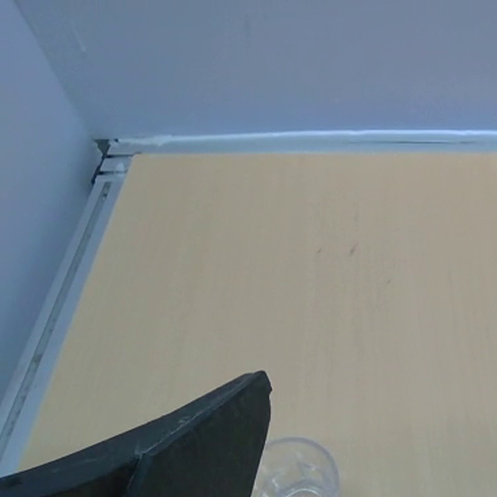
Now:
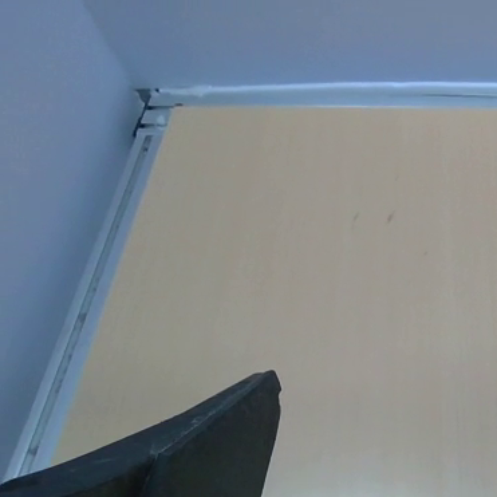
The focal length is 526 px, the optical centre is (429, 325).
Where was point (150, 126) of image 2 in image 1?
[109, 173]
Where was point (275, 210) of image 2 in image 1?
[239, 248]
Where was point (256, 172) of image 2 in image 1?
[219, 213]
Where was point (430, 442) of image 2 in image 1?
[404, 460]
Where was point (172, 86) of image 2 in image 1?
[131, 136]
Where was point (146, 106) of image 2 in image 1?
[105, 155]
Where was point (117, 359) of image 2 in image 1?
[77, 397]
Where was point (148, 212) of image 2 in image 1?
[108, 253]
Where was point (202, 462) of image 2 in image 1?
on the gripper
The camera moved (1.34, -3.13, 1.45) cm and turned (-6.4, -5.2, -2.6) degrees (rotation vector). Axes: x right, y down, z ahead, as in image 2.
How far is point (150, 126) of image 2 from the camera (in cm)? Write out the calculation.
Same point in image 1: (109, 173)
Lens distortion: too large to triangulate
Depth ≈ 58.8 cm
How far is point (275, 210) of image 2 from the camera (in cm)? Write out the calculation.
Same point in image 1: (239, 248)
Lens distortion: small
With the camera's turn undone = (239, 248) rotated by (6.4, 5.2, 2.6) degrees = (293, 182)
Parallax in y = 182 − 210 = -28 px
Pixels from centre = 182 − 325 = -143 px
Depth = (focal length × move down − pixels from centre × move ahead) / parallax = (526 × (-3.13) − (-143) × 1.45) / (-28) = (-1646.38 − (-207.35)) / (-28) = -1439.03 / (-28) = 51.4 cm
